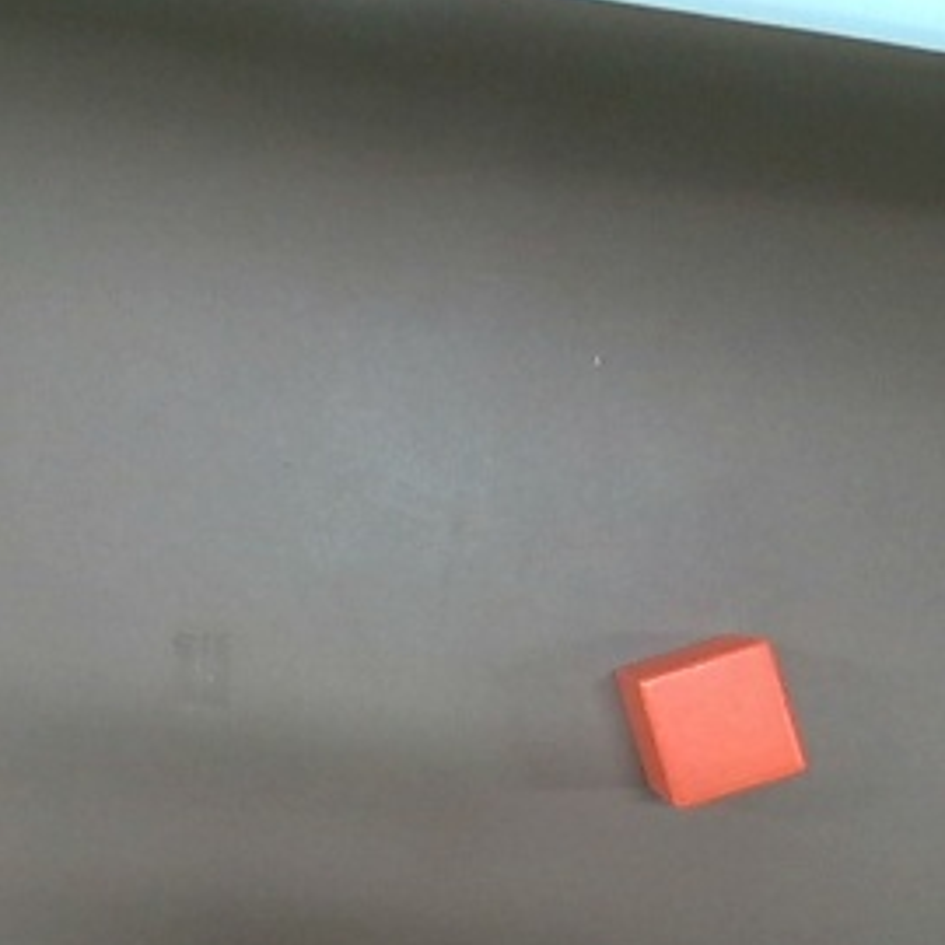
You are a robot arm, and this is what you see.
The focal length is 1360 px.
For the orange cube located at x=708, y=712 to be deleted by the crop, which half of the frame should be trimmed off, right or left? right
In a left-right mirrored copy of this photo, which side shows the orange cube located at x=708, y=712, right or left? left
